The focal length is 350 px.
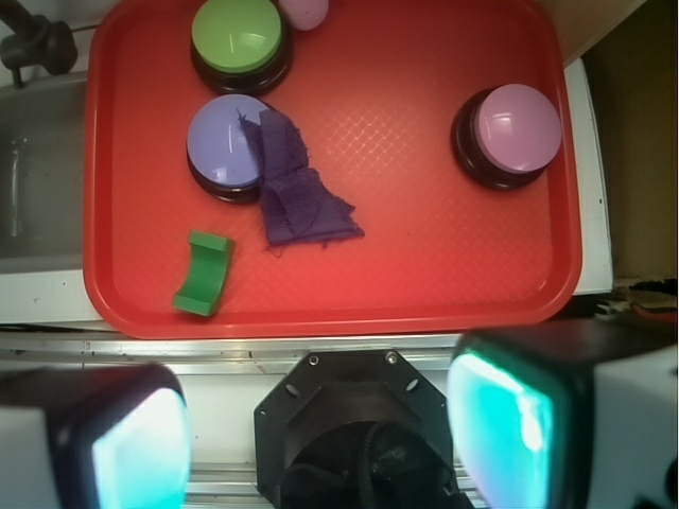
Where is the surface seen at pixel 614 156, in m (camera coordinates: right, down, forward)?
(0.266, -0.094, 0.296)

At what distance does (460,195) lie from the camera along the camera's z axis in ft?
0.953

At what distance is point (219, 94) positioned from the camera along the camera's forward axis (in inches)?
11.34

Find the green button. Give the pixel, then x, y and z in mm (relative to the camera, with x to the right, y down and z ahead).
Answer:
[238, 34], at (-64, -172, 258)

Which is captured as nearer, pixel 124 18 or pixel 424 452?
pixel 424 452

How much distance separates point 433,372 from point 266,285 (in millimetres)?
151

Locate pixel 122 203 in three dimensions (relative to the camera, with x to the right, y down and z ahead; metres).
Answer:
(-0.165, -0.047, 0.282)

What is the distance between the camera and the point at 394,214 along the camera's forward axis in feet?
0.944

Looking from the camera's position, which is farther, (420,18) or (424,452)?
(420,18)

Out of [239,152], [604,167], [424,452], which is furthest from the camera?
[604,167]

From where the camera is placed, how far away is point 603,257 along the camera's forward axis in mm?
296

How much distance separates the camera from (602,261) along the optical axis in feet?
0.970

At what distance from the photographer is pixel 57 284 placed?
27.7 cm

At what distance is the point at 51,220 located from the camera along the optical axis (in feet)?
0.920

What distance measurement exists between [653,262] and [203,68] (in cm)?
41.6

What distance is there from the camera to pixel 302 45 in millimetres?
293

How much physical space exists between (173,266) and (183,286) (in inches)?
0.94

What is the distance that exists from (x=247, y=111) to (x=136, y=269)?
153 millimetres
